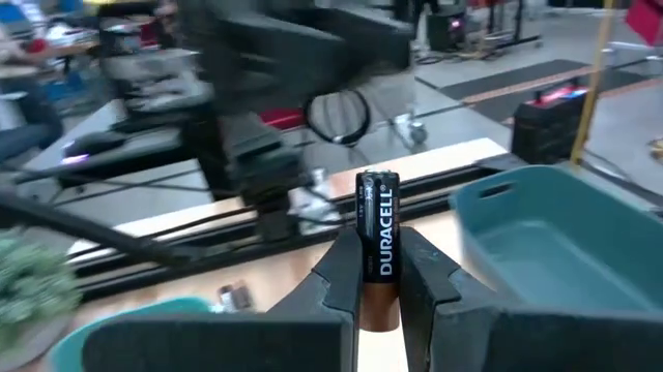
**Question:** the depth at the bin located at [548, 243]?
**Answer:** 395 mm

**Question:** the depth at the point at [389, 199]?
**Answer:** 95 mm

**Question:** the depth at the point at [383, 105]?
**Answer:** 2180 mm

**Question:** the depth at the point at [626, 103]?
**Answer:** 2459 mm

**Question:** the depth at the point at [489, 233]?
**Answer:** 422 mm

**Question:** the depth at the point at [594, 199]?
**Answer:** 353 mm

